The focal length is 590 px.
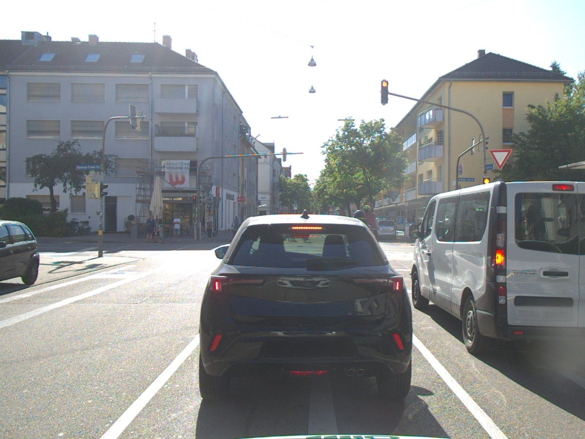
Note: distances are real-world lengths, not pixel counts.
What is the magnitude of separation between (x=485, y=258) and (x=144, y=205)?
42870 mm

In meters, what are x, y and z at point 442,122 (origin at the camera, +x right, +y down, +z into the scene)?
(12.19, -7.52, 47.30)

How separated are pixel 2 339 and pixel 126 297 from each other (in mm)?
3806

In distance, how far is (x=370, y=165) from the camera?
171ft

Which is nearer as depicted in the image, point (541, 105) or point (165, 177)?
point (541, 105)

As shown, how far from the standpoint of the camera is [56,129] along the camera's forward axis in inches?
1879

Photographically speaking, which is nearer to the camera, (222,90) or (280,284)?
(280,284)

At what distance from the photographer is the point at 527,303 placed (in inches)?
239

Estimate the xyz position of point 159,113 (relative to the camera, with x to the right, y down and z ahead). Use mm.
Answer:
(-10183, -7790, 45953)

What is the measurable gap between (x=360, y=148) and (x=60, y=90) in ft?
84.2

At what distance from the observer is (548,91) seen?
152 ft

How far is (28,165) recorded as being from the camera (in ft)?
157

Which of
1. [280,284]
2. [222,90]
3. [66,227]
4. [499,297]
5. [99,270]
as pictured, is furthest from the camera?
[222,90]

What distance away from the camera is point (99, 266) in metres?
18.8

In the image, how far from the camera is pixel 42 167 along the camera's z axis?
1515 inches

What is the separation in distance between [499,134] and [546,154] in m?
7.15

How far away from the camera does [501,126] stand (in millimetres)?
46416

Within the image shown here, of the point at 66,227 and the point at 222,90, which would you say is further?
the point at 222,90

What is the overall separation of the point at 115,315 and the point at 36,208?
37322 millimetres

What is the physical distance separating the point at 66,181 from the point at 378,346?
37.9m

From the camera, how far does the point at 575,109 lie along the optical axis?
130ft

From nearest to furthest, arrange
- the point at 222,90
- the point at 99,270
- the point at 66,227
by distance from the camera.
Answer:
1. the point at 99,270
2. the point at 66,227
3. the point at 222,90

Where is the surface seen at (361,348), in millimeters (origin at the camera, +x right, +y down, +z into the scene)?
(523, 938, 4491)
